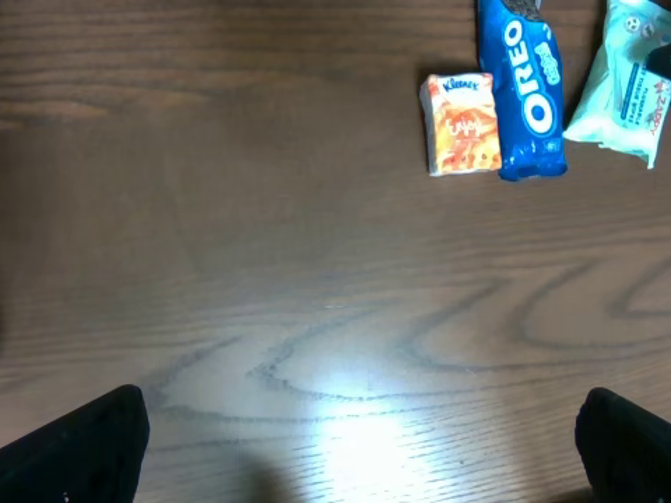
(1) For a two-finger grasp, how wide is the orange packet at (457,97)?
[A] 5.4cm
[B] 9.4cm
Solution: A
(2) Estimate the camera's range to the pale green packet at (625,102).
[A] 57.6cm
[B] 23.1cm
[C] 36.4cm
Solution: C
